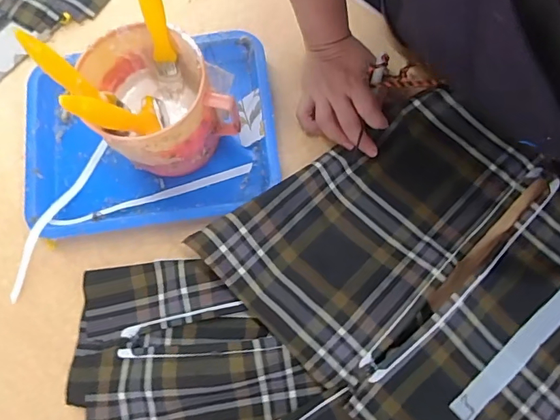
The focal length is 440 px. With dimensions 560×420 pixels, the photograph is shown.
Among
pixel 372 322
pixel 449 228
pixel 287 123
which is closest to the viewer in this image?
pixel 372 322

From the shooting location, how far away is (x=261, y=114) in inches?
19.27

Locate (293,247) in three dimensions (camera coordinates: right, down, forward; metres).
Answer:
(0.015, 0.039, 0.457)

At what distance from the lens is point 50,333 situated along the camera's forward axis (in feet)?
1.536

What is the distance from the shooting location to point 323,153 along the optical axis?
0.493 metres

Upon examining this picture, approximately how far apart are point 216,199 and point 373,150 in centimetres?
18.4

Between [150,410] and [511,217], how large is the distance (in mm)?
418

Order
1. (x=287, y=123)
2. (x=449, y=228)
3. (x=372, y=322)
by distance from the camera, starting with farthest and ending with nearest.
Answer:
(x=287, y=123) > (x=449, y=228) > (x=372, y=322)

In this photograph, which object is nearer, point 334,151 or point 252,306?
point 252,306

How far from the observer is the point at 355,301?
42.4 cm

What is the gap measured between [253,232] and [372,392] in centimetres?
19.1

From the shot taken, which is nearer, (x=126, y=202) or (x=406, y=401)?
(x=406, y=401)

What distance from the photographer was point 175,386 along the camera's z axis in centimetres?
42.4

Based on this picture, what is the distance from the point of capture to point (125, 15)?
581mm

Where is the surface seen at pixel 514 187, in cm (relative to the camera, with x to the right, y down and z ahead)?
(25.0, -2.4, 46.7)

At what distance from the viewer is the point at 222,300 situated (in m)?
0.450

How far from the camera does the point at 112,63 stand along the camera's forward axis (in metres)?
0.445

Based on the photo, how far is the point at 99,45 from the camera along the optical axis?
0.420 metres

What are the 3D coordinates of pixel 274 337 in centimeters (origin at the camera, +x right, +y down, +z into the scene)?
(-0.5, 12.1, 41.8)

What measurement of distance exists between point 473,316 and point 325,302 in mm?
146

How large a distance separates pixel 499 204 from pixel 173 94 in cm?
36.9

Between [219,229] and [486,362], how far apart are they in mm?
290
